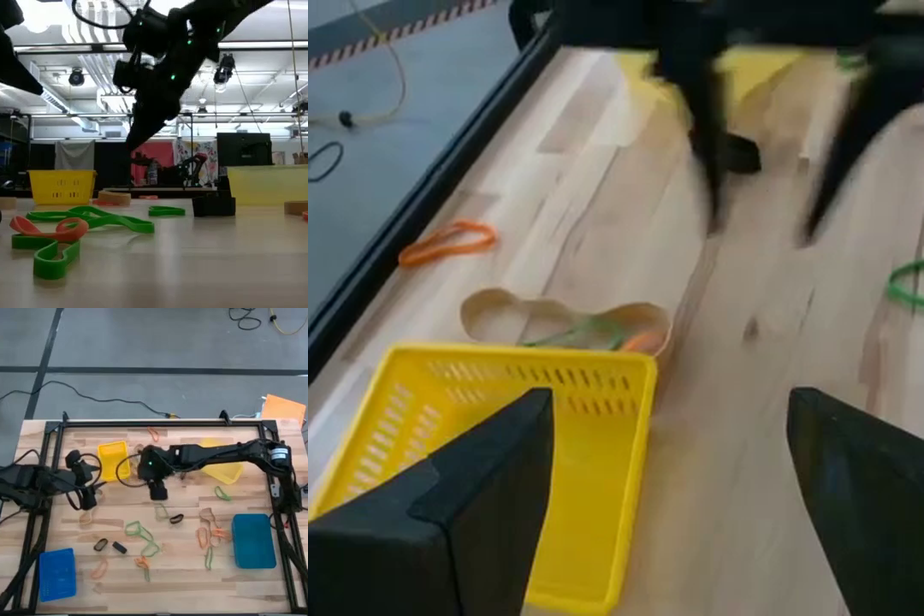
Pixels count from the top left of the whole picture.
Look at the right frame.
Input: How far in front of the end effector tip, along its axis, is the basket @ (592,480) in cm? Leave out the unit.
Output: 14.8
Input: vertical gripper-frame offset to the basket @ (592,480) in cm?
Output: down 12.7
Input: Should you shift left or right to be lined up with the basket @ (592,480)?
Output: left
